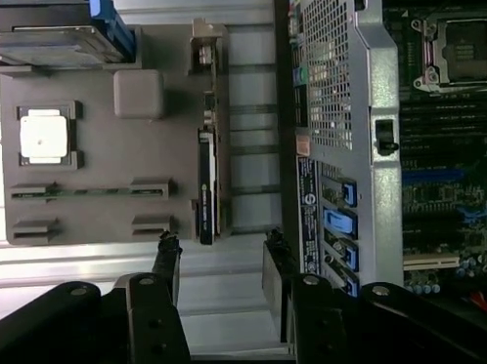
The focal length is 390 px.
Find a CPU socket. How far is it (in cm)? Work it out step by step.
Pixel: (464, 44)
Opposite edges: (463, 13), (466, 92)
Size in the image = sqrt((466 - 463)^2 + (92 - 13)^2) = 79 px
True size: about 7.4 cm
Distance = focal length * true size / size in the image = 390 * 7.4 / 79 = 36.5 cm
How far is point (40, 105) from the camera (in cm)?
35.3
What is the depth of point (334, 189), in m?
0.296
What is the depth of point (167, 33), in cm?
36.7
